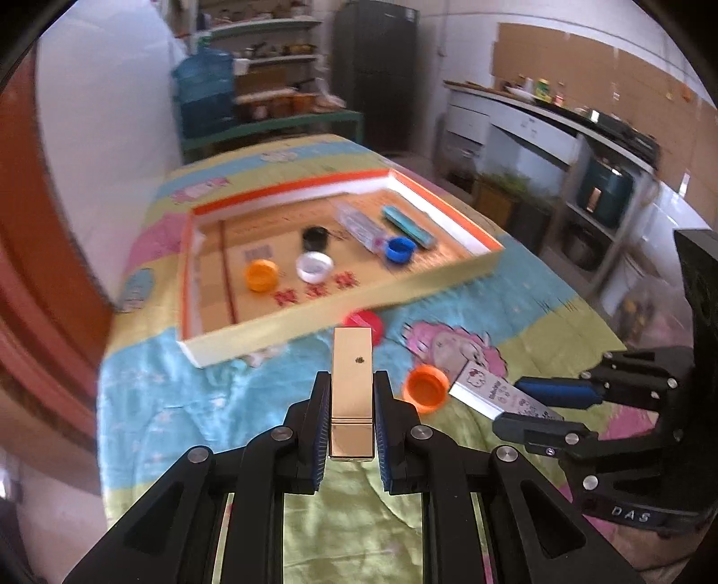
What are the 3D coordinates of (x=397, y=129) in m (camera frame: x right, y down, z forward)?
(0.389, -1.578, 2.063)

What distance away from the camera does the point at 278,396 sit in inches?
6.85

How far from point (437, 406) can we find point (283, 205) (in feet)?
1.021

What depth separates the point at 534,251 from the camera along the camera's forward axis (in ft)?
3.797

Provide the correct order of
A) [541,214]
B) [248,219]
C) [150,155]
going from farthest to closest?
[541,214] → [150,155] → [248,219]

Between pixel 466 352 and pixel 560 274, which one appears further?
pixel 560 274

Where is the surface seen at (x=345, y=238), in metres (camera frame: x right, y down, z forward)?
(-0.009, -0.075, 0.294)

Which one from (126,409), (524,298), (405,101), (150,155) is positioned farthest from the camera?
(405,101)

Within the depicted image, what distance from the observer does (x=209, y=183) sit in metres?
0.448

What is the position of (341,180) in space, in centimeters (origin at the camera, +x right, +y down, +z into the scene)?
(-1.8, -18.2, 36.6)

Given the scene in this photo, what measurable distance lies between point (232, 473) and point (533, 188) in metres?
1.627

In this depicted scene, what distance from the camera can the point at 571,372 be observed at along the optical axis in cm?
18.6

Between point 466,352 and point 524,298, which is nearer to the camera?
point 466,352

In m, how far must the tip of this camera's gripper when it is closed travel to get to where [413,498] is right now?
0.084

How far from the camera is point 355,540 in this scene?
0.113 m

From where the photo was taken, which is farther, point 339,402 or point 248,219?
point 248,219

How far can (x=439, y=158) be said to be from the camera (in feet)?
5.161

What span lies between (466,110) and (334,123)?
136.4 centimetres

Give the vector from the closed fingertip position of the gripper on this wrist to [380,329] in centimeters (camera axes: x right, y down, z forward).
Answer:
(2.0, -1.9, 7.1)

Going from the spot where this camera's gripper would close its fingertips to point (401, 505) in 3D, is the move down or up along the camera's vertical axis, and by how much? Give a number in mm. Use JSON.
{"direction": "down", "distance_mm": 79}

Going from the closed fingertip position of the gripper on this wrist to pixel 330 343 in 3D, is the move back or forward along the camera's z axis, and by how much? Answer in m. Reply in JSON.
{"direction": "forward", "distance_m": 0.075}

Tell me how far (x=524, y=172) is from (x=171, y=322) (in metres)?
1.767

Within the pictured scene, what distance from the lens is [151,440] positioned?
0.459 ft

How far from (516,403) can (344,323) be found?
0.137 metres

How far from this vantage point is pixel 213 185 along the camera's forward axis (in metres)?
0.438

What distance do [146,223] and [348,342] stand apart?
45.2 centimetres

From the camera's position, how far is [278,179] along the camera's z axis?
0.434 meters
